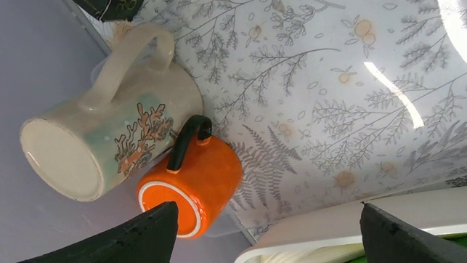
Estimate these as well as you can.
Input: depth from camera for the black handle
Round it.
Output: Looks like 31 centimetres.
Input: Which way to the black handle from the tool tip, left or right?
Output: Confirmed: left.
